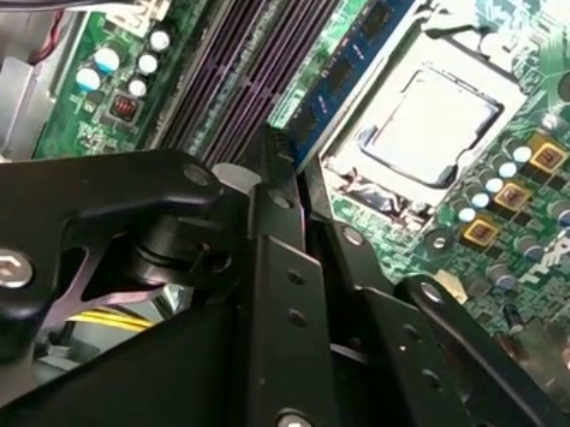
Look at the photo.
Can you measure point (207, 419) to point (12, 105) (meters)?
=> 0.165 meters
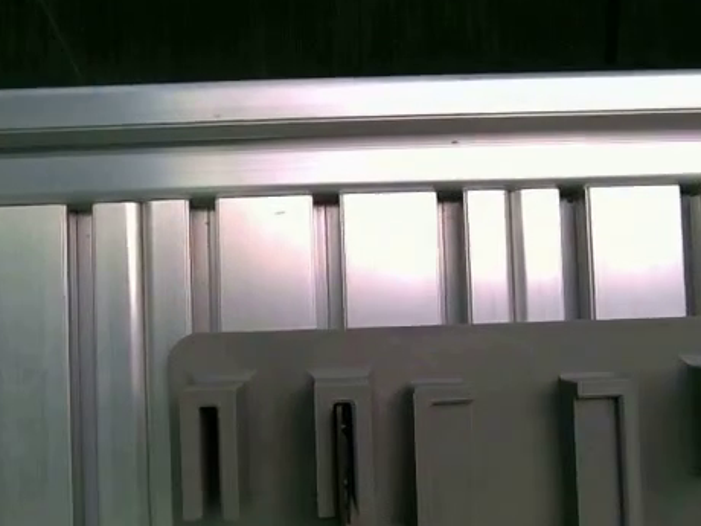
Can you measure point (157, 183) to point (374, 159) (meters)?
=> 0.070 meters
